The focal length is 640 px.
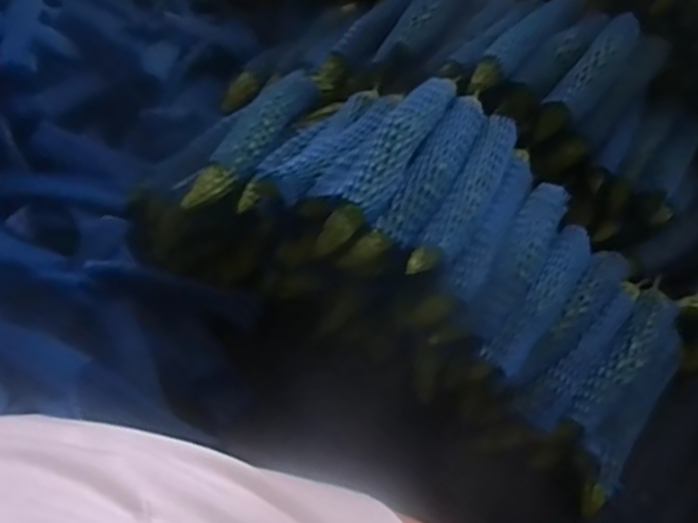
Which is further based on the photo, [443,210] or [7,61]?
[7,61]

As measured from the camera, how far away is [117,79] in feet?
3.425

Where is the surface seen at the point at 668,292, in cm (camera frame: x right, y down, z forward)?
(45.4, 4.4, 87.6)

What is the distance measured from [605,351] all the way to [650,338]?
0.232 feet

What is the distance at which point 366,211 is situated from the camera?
691 mm

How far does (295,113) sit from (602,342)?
0.534 metres

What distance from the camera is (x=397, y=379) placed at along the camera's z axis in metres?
0.848

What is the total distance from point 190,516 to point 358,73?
952mm

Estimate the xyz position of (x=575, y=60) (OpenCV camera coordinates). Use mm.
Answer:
(319, -282, 870)

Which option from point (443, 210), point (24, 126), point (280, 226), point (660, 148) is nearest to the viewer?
point (443, 210)

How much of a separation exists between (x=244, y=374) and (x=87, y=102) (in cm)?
51.6

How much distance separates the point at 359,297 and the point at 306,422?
19.6 cm

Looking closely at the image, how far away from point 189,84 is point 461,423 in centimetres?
70.4

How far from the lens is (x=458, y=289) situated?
70.1 centimetres

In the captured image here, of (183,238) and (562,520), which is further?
(183,238)

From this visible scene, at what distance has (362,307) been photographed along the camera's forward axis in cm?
79.0

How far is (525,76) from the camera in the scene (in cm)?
87.3

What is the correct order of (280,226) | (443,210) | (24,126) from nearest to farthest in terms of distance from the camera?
(443,210)
(280,226)
(24,126)

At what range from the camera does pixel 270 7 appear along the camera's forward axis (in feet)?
4.662

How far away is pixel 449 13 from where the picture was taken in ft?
3.282

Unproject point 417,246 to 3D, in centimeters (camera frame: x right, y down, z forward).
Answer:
(7.7, -1.7, 70.7)

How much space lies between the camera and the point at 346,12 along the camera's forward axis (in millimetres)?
1278

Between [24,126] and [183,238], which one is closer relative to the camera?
[183,238]
